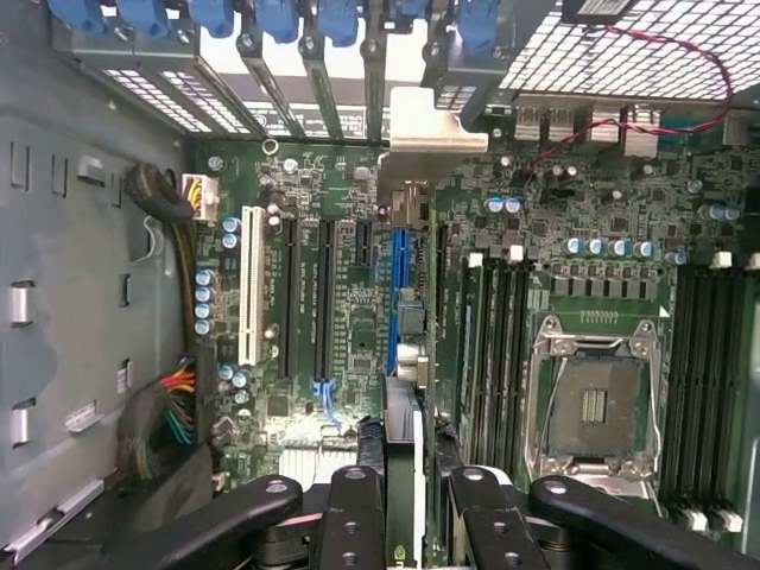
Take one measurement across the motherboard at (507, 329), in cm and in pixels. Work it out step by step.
Actual size ≈ 31.4 cm
Opposite edges: (198, 317), (747, 340)
Apparent size = sqrt((747 - 198)^2 + (340 - 317)^2) = 549 px
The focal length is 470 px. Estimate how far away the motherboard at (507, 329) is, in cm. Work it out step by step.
Distance from the camera = focal length * actual size / apparent size = 470 * 31.4 / 549 = 26.9 cm
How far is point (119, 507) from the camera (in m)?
0.18
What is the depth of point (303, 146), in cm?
26.0
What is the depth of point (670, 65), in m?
0.19
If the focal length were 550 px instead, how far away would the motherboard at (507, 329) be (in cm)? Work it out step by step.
Distance from the camera = focal length * actual size / apparent size = 550 * 31.4 / 549 = 31.5 cm
